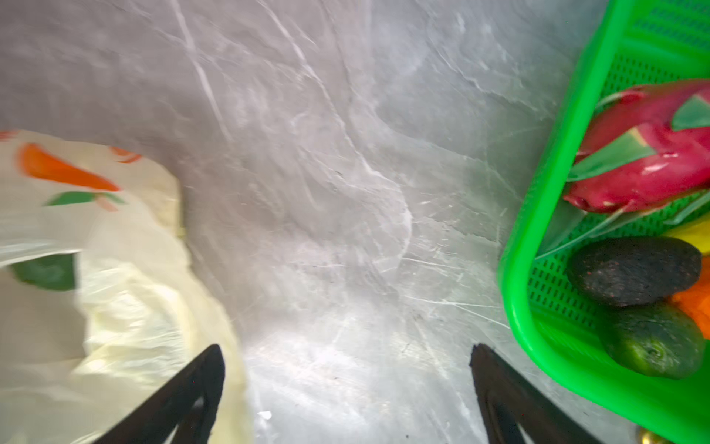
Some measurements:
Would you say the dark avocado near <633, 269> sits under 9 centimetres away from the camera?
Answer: nope
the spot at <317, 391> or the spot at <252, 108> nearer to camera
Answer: the spot at <317, 391>
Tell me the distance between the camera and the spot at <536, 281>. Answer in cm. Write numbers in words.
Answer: twenty-six centimetres
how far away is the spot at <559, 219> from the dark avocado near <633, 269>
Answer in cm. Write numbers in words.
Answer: six centimetres
